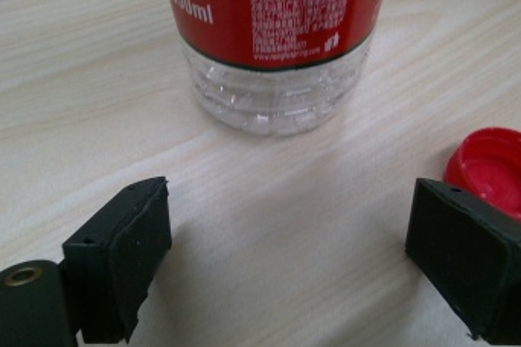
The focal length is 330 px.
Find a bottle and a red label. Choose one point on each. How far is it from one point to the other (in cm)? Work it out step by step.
Bottle: at (276, 50), depth ≈ 8.3 cm
Red label: at (262, 34), depth ≈ 7.9 cm
Difference across the image ≈ 0.4 cm
Depth difference = 8.3 - 7.9 = 0.4 cm
Total distance = √(difference across the image² + depth difference²) = √(0.4² + 0.4²) = 0.6 cm
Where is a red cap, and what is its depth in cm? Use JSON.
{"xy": [505, 166], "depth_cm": 11.2}
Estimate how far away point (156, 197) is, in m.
0.079
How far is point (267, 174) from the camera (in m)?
0.115
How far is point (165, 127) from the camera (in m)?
0.125
